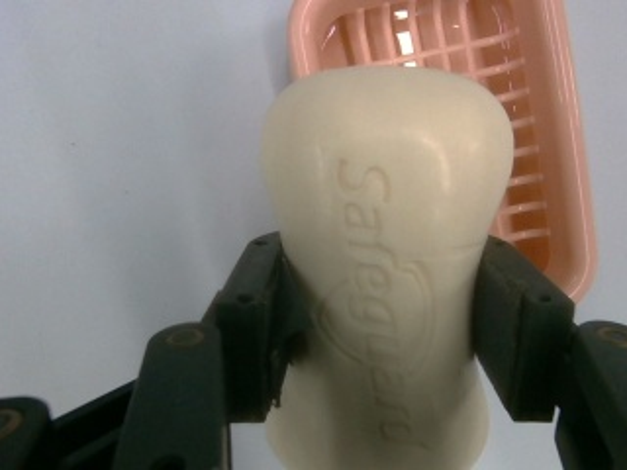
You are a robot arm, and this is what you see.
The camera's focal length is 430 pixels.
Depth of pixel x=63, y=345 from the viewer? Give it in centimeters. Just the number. 17.2
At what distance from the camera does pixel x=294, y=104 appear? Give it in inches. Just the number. 3.1
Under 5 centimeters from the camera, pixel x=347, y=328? No.
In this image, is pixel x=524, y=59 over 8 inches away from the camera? No.
